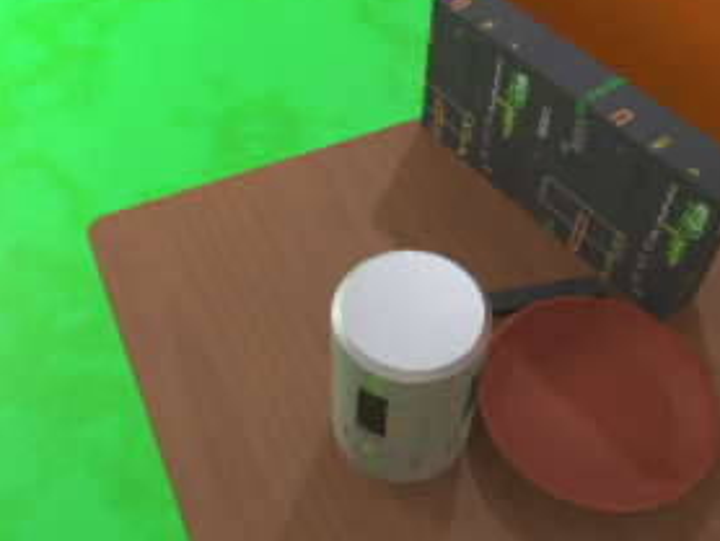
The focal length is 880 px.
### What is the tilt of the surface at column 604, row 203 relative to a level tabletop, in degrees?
roughly 90°

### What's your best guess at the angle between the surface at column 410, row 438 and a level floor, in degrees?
roughly 90°

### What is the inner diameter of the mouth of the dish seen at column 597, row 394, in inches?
roughly 4.9 inches

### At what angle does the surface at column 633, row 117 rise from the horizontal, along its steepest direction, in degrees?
roughly 1°

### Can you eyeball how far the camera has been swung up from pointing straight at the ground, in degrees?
roughly 37°

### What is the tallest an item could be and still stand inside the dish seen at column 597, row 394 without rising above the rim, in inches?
roughly 0.7 inches

